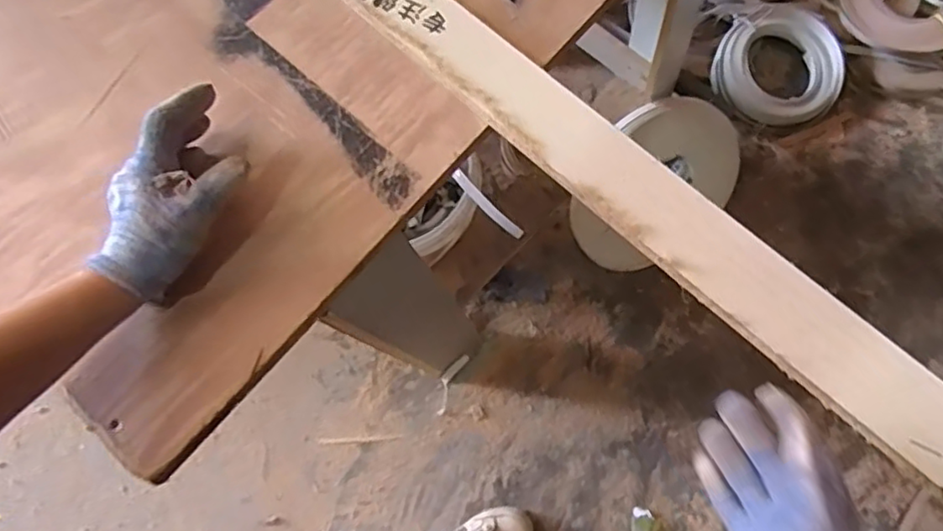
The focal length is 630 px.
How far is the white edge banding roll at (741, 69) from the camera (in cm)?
140.1
